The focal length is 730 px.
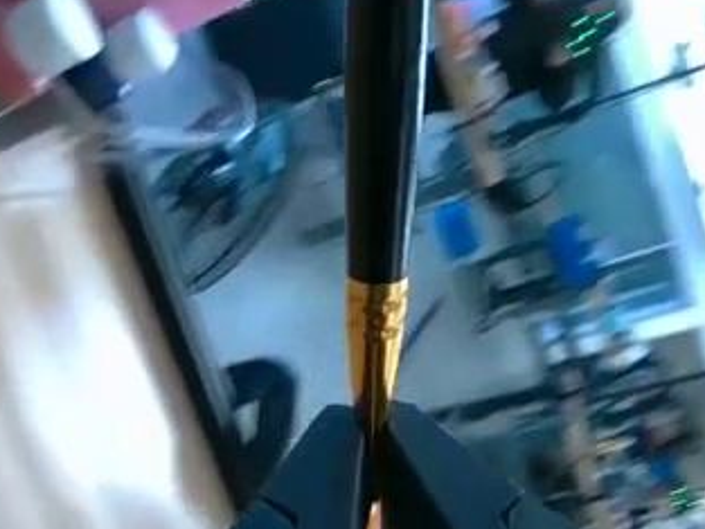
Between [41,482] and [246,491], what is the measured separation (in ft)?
0.491

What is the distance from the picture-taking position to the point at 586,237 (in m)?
3.666

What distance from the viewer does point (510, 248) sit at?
12.519 feet

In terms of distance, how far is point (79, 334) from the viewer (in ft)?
1.207

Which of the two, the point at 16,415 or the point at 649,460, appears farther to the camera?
the point at 649,460

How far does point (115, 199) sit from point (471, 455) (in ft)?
1.275

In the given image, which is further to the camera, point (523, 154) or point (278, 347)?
point (523, 154)

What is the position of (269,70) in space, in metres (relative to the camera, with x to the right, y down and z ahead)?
(-0.329, -0.751, 2.867)

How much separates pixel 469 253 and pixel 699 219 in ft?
3.547

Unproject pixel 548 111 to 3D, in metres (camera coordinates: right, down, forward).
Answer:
(0.803, -0.629, 3.108)

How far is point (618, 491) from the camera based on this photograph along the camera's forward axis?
3575 mm

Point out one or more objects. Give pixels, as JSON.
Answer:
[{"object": "paintbrush", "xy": [379, 147]}]

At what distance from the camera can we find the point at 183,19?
0.338m

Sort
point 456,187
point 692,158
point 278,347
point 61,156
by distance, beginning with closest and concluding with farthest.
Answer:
1. point 61,156
2. point 278,347
3. point 456,187
4. point 692,158

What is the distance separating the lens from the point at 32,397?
0.324 m

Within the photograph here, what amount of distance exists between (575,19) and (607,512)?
2.128 m

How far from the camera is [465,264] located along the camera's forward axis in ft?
12.764

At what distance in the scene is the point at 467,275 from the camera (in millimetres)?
3895
